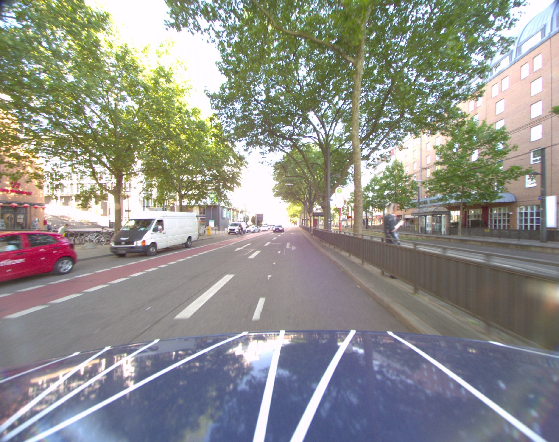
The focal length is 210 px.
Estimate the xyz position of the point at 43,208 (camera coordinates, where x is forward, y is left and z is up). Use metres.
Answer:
(29.21, 32.25, 1.70)

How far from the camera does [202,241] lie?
22116 mm

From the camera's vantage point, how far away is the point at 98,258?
10934 mm

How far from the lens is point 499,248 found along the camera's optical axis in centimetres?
1323

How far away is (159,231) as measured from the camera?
450 inches

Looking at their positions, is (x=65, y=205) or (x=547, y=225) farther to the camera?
(x=65, y=205)

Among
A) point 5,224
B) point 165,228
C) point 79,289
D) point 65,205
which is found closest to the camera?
point 79,289

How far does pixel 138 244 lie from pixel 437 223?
26729mm

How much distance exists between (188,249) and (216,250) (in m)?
2.56

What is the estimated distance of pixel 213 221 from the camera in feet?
182

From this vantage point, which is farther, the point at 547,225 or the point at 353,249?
the point at 547,225

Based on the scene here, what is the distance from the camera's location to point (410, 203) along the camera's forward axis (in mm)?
32109

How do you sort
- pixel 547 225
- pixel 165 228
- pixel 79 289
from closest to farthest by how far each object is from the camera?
pixel 79 289 < pixel 165 228 < pixel 547 225

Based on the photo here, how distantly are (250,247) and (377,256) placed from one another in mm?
10810

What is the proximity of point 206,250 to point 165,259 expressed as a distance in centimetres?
390

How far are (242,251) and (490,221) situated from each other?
3794 cm

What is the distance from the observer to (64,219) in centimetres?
4191

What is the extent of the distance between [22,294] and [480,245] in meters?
23.0

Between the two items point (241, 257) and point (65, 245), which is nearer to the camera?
point (65, 245)

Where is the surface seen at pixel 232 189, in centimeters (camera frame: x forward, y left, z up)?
(2958, 654, 447)

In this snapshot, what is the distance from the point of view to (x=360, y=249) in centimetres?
678

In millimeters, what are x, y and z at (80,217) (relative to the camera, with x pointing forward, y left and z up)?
(50133, 46971, 835)

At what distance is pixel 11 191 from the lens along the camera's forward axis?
2670 centimetres
